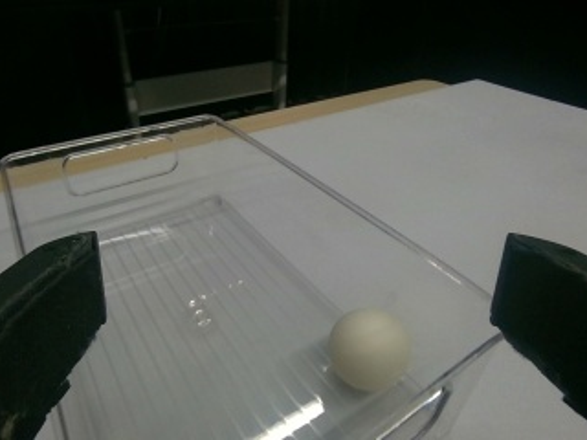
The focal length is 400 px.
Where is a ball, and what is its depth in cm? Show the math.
Position in the image: (369, 349)
Edges: (369, 308), (369, 391)
Apparent size = 391 - 308 = 83 px
Physical size ≈ 4.0 cm
Distance = focal length × physical size / apparent size = 400 × 4.0 / 83 = 19.3 cm
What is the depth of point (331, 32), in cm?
172.2
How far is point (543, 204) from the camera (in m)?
0.364
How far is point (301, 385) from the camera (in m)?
0.211
